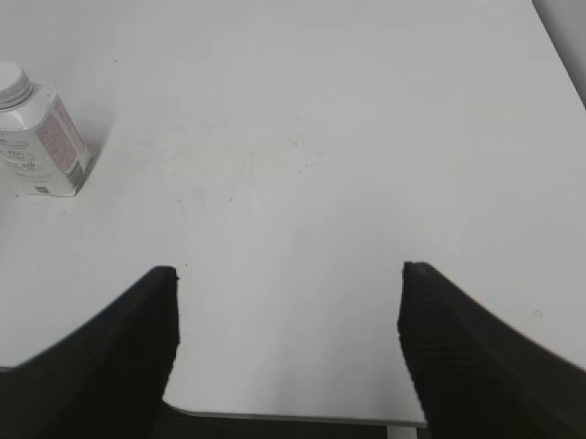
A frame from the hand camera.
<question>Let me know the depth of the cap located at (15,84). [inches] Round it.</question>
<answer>14</answer>
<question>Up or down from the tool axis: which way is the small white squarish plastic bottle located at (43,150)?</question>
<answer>down</answer>
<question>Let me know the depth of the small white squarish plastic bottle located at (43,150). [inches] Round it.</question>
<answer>15</answer>
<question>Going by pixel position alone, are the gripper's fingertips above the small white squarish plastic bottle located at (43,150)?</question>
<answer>no</answer>
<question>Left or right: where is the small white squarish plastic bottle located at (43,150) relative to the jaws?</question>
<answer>left</answer>
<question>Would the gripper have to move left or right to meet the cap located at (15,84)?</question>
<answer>left</answer>
